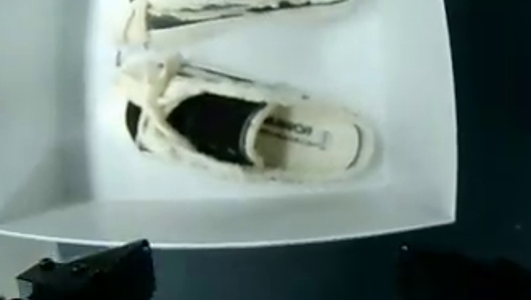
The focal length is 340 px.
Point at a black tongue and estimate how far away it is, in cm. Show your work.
Location: (211, 120)
Edges: (208, 155), (219, 95)
Size in pixels = √((219 - 208)² + (155 - 95)²) = 61 px
Actual size ≈ 5.1 cm
Distance = focal length × actual size / size in pixels = 340 × 5.1 / 61 = 28.4 cm
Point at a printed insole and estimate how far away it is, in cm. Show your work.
Location: (312, 142)
Edges: (303, 172), (314, 109)
Size in pixels = √((314 - 303)² + (172 - 109)²) = 64 px
Actual size ≈ 6.1 cm
Distance = focal length × actual size / size in pixels = 340 × 6.1 / 64 = 32.4 cm
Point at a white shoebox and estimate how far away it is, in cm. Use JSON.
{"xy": [61, 175], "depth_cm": 32.0}
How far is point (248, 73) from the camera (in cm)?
33.9
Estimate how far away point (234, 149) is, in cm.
27.4
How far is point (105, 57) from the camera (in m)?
0.333
